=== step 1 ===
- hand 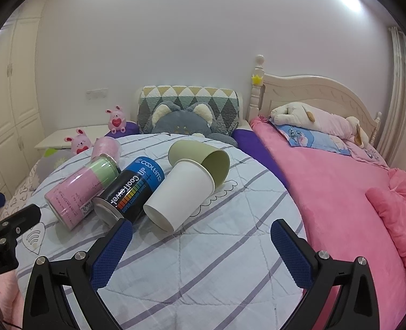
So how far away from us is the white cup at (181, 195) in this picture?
20.2 cm.
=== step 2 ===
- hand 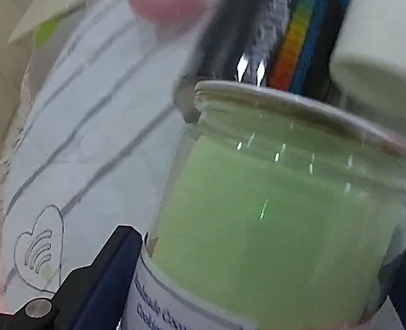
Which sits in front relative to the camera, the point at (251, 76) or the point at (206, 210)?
The point at (206, 210).
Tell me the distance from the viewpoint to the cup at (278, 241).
7.0 cm.
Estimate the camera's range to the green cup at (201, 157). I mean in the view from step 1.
24.7 cm.
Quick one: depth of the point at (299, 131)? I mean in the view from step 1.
91.6 cm.
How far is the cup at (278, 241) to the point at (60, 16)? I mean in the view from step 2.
137.0 cm.
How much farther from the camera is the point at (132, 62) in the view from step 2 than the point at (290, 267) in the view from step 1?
20.6 cm.
